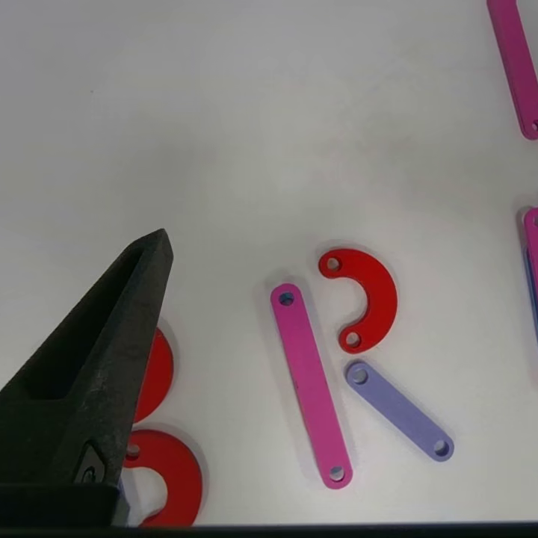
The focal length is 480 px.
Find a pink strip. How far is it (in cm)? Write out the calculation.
Pixel: (304, 363)
Opposite edges: (281, 285), (340, 488)
Size in pixels = √((340 − 281)² + (488 − 285)²) = 211 px
Physical size ≈ 13.2 cm
Distance = focal length × physical size ÷ size in pixels = 480 × 13.2 ÷ 211 = 30.0 cm
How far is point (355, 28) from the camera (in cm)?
33.9
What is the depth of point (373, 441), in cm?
31.2
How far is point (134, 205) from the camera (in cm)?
30.9
